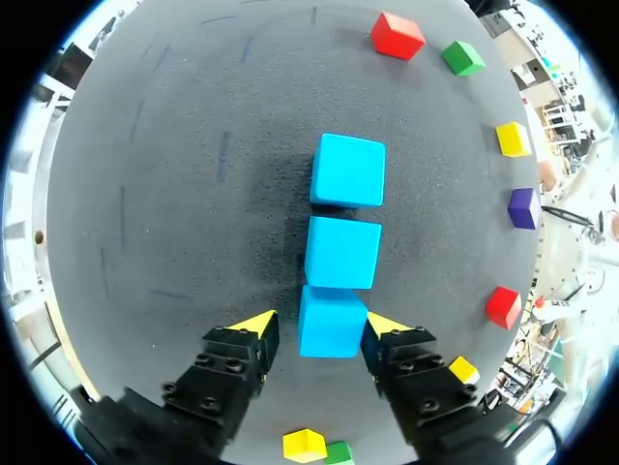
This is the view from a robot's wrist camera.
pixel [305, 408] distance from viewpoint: 13 cm
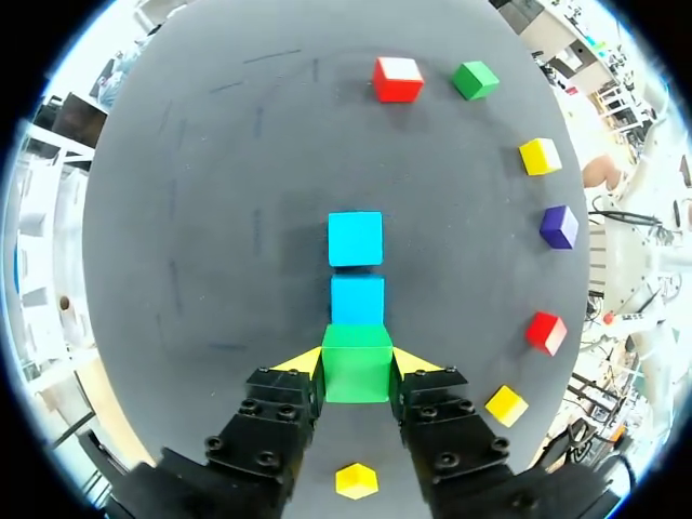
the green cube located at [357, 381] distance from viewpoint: 9 cm
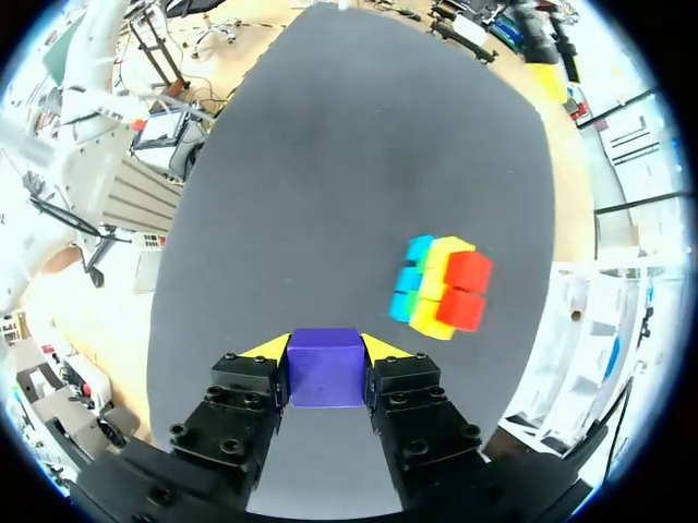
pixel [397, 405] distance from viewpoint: 6 cm
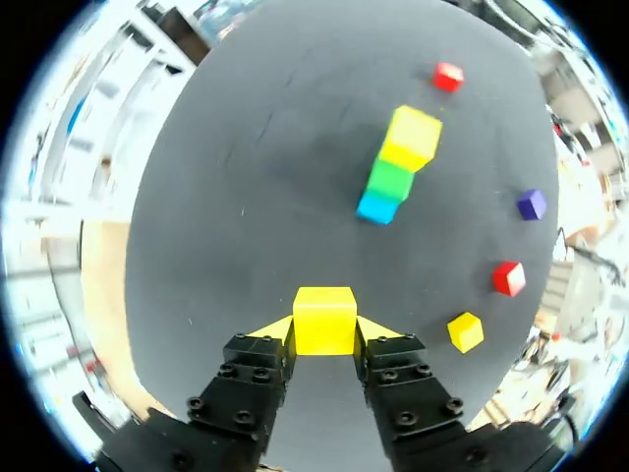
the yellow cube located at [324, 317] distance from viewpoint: 10 cm
